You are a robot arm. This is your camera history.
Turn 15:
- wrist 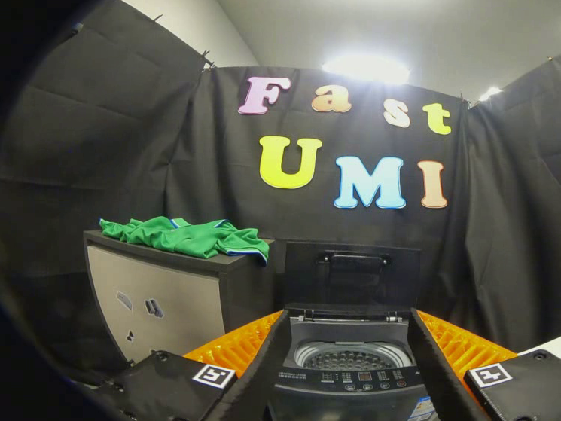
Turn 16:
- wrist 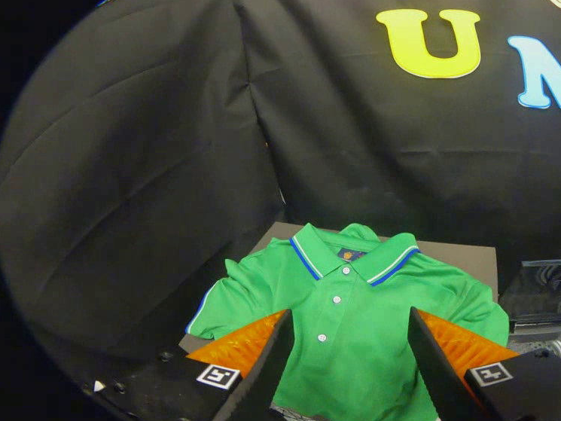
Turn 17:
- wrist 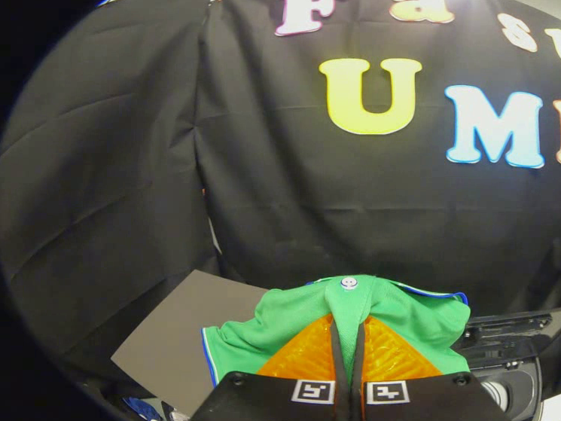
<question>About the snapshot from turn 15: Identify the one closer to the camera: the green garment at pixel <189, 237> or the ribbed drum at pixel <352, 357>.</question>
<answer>The green garment.</answer>
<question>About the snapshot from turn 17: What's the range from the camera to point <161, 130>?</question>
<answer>Around 727 millimetres.</answer>
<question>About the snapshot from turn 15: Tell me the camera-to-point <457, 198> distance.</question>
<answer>Around 1049 millimetres.</answer>
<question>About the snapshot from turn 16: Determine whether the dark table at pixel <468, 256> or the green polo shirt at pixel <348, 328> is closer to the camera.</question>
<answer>The green polo shirt.</answer>
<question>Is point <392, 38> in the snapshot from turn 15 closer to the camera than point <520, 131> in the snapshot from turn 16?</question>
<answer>No.</answer>
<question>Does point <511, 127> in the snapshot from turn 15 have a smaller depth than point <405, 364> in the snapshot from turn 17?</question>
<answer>No.</answer>
